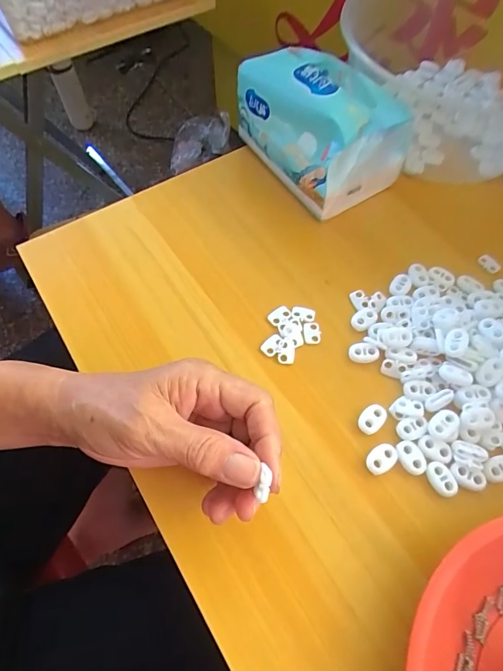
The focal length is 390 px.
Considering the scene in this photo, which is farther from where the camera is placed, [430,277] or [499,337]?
[430,277]

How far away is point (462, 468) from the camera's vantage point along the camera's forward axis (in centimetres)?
25.5

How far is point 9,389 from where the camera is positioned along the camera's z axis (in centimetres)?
23.8

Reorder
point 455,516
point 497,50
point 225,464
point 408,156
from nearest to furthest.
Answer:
1. point 225,464
2. point 455,516
3. point 408,156
4. point 497,50

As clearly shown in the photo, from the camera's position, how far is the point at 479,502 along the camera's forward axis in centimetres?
25.0

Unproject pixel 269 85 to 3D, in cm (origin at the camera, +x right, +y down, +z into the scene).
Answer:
(1.5, -21.3, 33.1)

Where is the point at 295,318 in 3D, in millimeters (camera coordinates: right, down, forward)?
(35, -13, 308)

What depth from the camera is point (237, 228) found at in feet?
1.13

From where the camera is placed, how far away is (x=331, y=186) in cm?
32.6

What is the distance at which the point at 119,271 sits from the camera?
0.34 m

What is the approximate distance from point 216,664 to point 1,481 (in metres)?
0.27

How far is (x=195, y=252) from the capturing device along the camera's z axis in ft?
1.12

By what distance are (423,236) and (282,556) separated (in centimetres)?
29.4

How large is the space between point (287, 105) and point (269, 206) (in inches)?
3.19

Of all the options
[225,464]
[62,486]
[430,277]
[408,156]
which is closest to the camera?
[225,464]

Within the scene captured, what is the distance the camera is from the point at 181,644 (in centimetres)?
33.2

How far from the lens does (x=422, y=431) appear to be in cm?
26.7

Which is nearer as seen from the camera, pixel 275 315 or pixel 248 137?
pixel 275 315

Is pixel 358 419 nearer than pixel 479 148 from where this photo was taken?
Yes

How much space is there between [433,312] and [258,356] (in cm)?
13.8

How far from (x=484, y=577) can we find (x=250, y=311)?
0.751ft

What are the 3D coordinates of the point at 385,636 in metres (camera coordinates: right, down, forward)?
(0.074, 0.166, 0.214)
